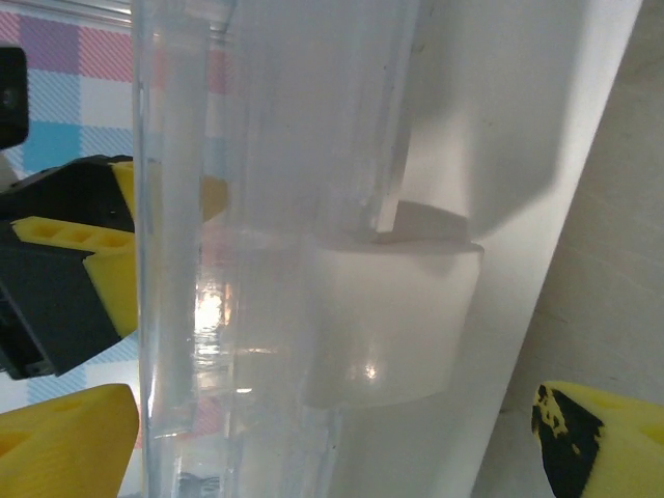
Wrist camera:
1. Along the viewing direction, how far away is point column 59, row 411?
[A] 76 mm [B] 35 mm
[A]
2. Tell me whether point column 78, row 458 is closer to the camera than point column 43, row 300.
[A] Yes [B] No
[A]
3. hey which is further back, point column 520, row 480 or point column 607, row 453
[A] point column 607, row 453 [B] point column 520, row 480
[B]
